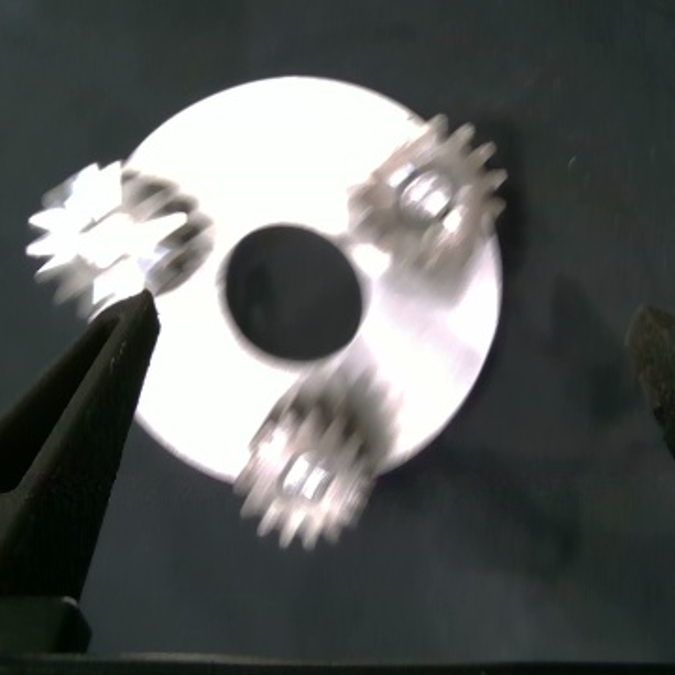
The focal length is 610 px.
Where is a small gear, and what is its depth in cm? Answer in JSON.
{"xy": [124, 242], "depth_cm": 16.9}
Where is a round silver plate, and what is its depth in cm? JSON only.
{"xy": [270, 149], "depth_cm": 18.8}
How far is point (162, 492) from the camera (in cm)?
22.9
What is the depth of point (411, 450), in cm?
21.0
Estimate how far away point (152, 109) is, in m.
0.198
